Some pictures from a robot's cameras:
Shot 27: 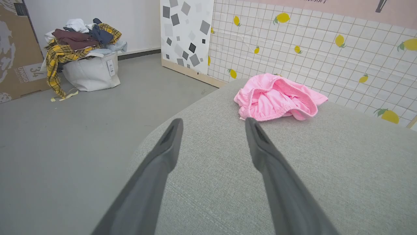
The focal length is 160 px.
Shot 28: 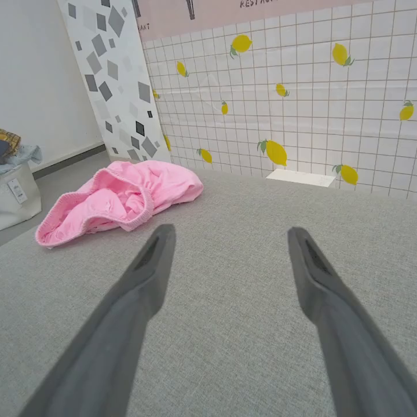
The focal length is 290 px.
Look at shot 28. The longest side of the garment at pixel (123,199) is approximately 23.2 centimeters.
